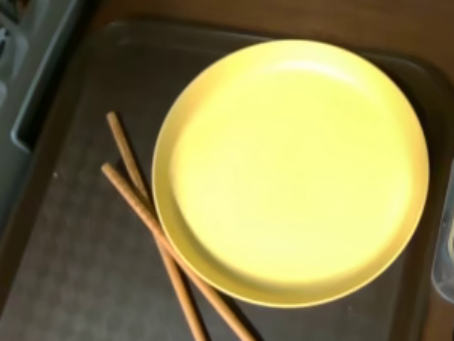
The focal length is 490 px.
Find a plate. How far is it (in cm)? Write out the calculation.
Pixel: (290, 172)
Edge pixels: (153, 174), (427, 174)
Apparent size = 427 - 153 = 274 px
Actual size ≈ 18.6 cm
Depth = focal length × actual size / apparent size = 490 × 18.6 / 274 = 33.3 cm
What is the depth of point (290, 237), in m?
0.33
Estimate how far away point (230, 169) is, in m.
0.36
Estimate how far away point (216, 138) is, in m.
0.37
